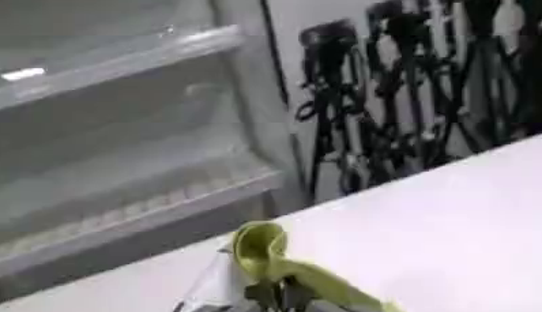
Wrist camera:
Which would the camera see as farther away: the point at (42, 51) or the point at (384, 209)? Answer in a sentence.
Between the point at (42, 51) and the point at (384, 209), the object deeper in the scene is the point at (42, 51).

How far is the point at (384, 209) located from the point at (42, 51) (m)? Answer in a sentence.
A string stretched from the point at (384, 209) to the point at (42, 51) would measure 1.145 meters.

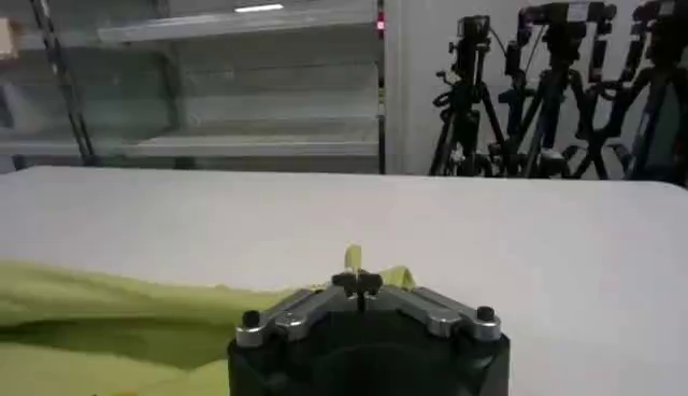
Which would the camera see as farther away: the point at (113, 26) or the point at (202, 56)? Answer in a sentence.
Between the point at (113, 26) and the point at (202, 56), the object deeper in the scene is the point at (202, 56).

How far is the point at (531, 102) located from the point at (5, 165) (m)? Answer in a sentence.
A string stretched from the point at (531, 102) to the point at (5, 165) would measure 2.254 meters.

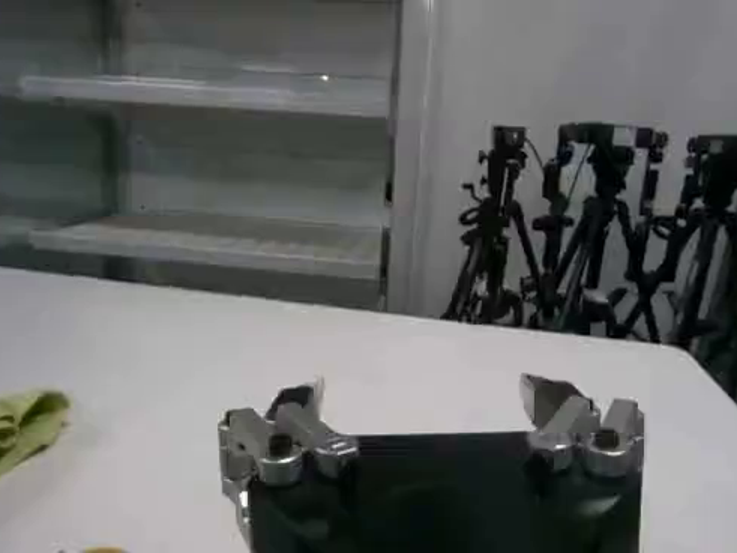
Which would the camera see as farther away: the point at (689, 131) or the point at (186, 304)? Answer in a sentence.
Between the point at (689, 131) and the point at (186, 304), the object deeper in the scene is the point at (689, 131).

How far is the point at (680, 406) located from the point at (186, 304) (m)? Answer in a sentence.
A string stretched from the point at (680, 406) to the point at (186, 304) would measure 0.611 meters.

